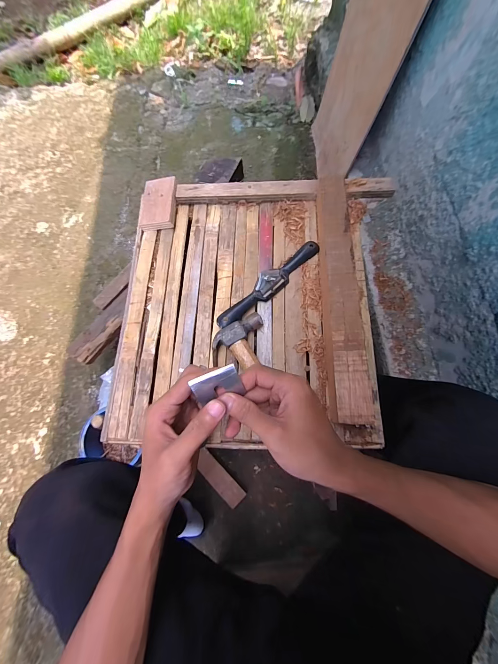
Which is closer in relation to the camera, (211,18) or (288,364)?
(288,364)

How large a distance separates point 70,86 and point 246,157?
0.91 meters

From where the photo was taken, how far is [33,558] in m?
0.28

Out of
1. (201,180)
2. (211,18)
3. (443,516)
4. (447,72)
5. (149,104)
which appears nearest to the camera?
(443,516)

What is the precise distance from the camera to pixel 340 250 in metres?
0.38

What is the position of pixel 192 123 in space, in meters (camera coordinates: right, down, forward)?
(-0.227, -0.835, 1.098)

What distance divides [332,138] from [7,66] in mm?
1471

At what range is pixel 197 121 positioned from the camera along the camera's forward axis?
1.09m

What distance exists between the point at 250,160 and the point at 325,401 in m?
0.98

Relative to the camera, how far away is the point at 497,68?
400mm

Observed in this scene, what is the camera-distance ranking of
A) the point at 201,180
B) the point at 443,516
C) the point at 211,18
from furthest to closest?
the point at 211,18 → the point at 201,180 → the point at 443,516

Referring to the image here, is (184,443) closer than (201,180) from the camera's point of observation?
Yes

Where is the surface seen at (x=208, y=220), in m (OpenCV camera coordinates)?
(-0.069, -0.191, 0.472)

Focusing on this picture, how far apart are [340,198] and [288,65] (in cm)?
128.5

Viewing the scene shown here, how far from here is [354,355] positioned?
1.087ft

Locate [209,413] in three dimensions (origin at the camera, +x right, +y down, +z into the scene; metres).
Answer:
(-0.034, 0.069, 0.232)

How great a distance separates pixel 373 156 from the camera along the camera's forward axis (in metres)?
0.81

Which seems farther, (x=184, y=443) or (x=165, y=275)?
(x=165, y=275)

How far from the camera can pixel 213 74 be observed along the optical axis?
1.19m

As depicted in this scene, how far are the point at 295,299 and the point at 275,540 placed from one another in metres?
0.59

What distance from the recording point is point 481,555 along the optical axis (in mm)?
215

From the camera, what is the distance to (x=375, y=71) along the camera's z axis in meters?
0.64

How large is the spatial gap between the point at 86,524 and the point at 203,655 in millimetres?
199
